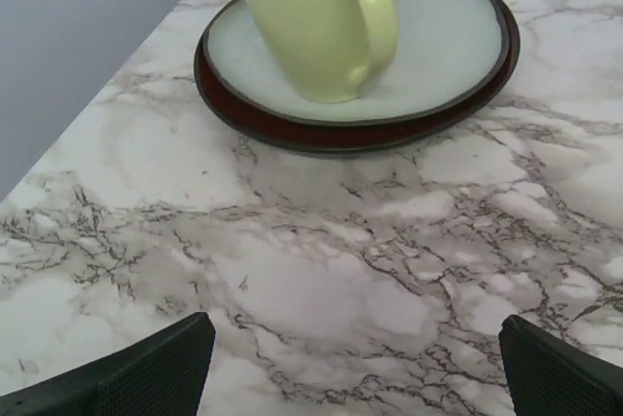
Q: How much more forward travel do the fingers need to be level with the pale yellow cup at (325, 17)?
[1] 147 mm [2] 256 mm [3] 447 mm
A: [1] 147 mm
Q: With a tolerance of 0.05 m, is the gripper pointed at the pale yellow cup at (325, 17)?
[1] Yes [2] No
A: [1] Yes
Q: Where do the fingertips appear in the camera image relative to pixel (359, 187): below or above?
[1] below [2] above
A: [1] below
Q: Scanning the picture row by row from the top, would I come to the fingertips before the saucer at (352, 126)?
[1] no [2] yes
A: [1] no
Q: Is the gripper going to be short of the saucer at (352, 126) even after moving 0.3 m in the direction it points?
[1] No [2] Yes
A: [1] No
